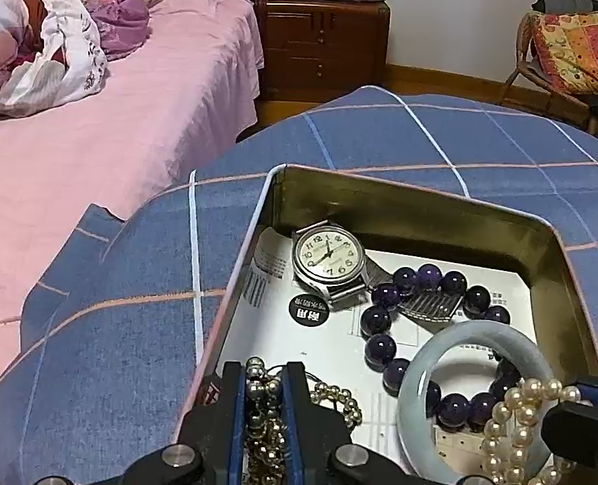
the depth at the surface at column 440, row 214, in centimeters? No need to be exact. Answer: 20 centimeters
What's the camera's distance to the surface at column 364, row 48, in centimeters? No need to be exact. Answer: 153 centimeters
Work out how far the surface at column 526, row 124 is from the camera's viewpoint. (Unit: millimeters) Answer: 360 millimeters
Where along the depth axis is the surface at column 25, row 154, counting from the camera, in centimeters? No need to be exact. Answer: 56 centimeters
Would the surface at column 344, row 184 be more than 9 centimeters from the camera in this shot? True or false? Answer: true
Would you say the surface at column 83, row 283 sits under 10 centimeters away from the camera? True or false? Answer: false
